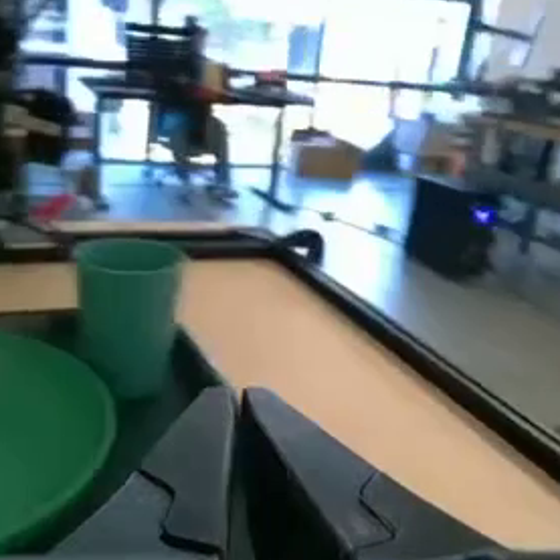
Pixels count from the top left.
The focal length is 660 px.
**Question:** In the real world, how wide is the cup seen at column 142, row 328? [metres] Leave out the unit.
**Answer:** 0.063

